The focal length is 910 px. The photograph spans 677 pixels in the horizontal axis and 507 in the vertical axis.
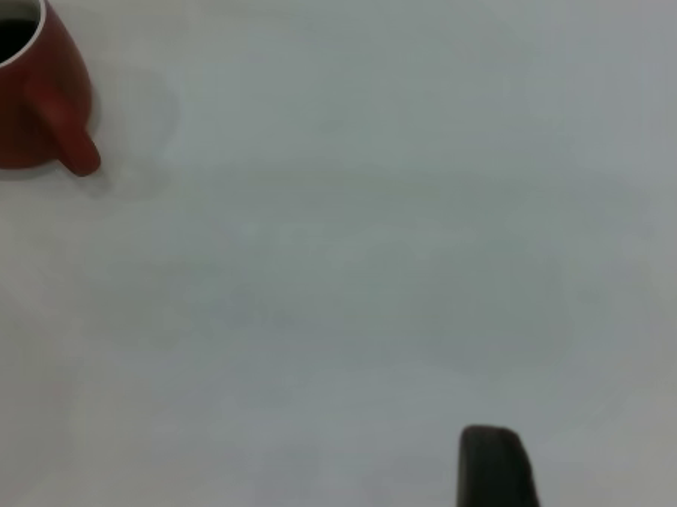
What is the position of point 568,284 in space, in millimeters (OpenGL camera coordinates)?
(130, -17, -521)

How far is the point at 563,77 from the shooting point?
0.590 metres

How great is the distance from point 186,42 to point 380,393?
0.888 feet

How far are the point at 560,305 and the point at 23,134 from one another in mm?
313

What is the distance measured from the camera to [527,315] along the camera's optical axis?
0.511m

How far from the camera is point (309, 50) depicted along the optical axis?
1.964 ft

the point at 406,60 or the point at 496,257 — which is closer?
the point at 496,257

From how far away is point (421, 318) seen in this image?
0.510 m

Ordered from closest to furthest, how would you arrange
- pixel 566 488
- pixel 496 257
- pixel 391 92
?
pixel 566 488 < pixel 496 257 < pixel 391 92

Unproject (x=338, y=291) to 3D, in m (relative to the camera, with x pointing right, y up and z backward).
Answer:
(0.000, -0.022, -0.517)

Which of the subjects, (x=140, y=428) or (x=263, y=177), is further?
(x=263, y=177)

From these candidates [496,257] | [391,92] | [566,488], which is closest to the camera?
[566,488]

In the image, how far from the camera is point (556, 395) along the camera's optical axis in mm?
490

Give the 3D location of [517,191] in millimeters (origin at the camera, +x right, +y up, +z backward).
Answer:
(107, 38, -549)

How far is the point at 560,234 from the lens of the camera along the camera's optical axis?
1.757 ft

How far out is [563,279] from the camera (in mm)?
522

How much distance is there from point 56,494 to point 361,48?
1.082 feet

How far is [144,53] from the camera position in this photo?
1.957 ft

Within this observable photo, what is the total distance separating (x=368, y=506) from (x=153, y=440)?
0.380 ft

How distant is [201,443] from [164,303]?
8.4 centimetres

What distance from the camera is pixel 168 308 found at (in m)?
0.512

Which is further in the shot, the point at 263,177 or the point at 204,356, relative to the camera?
the point at 263,177

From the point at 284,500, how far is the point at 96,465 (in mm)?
98
